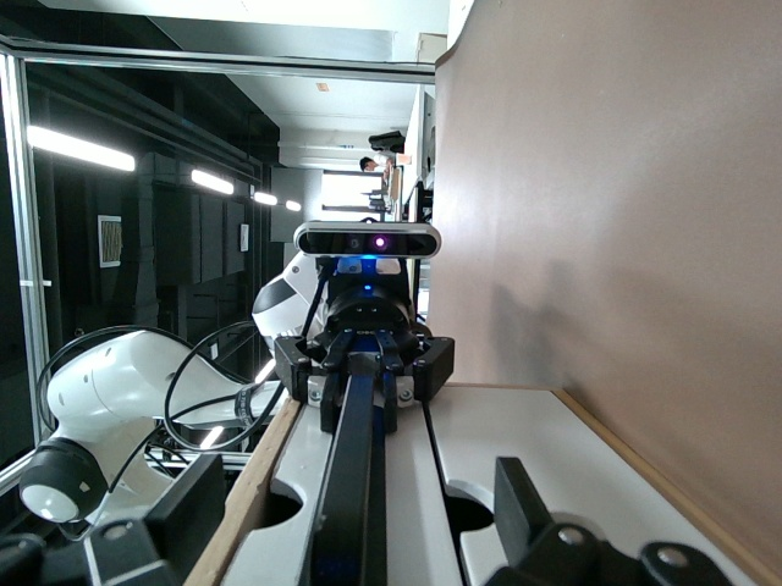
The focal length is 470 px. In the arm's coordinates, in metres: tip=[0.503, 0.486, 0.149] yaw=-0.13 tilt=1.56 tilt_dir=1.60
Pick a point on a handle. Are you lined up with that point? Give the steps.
Handle: pixel (354, 463)
Where the gripper would land if it went straight down: (363, 466)
Offset right in the image ≈ 0.001 m
Offset up in the image ≈ 0.000 m
Image right, in the arm's axes = (cos(yaw), sin(yaw)) = (cos(-0.13), sin(-0.13)) = (0.992, -0.130)
Image up, in the arm's axes = (-sin(yaw), cos(yaw)) = (0.130, 0.992)
Move = offset right × image right + offset up × image up = 0.001 × (0.992, -0.130) + 0.000 × (0.130, 0.992) = (0.001, 0.000) m
Goal = tip + move = (0.503, 0.486) + (0.001, 0.000) = (0.504, 0.486) m
Length of the move = √(0.001² + 0.000²) = 0.001 m
Lined up (within 0.02 m)? 0.001 < 0.02, so yes
